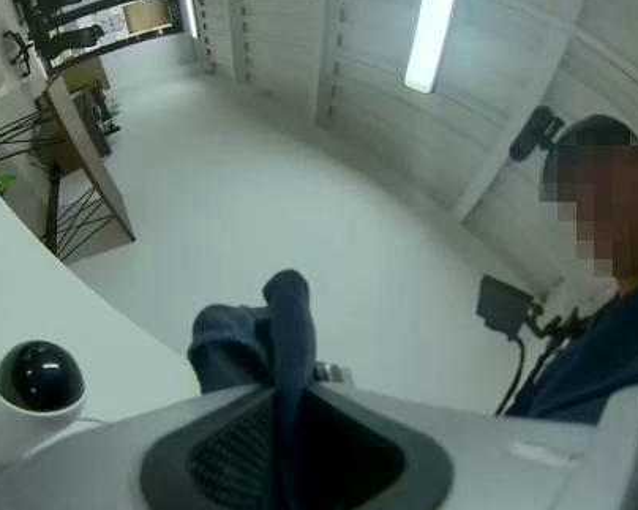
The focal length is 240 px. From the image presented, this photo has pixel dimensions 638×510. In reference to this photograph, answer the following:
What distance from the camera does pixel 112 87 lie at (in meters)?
2.644

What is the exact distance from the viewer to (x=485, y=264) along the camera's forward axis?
1.612 meters

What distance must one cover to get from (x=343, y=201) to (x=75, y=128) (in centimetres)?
173.8

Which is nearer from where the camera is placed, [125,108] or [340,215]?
[340,215]

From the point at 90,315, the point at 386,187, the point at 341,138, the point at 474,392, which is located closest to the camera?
the point at 90,315

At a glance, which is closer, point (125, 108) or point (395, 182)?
point (395, 182)

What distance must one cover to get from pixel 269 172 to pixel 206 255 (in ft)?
2.913

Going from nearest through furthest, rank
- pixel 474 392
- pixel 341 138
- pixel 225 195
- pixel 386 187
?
pixel 474 392
pixel 225 195
pixel 386 187
pixel 341 138

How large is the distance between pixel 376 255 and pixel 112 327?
4.468 ft

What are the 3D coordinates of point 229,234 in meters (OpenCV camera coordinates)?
(-0.546, -0.132, 1.397)

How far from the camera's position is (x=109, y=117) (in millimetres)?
1961

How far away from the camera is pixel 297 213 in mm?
1584

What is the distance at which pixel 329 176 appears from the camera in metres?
1.895

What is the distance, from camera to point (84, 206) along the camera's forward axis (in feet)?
4.285

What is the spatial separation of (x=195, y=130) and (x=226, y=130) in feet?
1.144

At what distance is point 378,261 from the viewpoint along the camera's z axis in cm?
145.3

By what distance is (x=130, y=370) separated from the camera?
36.1 cm

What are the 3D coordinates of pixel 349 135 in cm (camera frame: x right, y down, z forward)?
(34.0, -123.8, 235.9)

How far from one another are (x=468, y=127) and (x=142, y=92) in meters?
4.527

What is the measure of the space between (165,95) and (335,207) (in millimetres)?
3344

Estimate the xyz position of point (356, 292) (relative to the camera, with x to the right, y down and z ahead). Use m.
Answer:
(0.204, 0.205, 1.296)

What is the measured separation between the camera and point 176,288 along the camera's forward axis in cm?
112.5

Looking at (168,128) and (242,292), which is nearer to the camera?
(242,292)
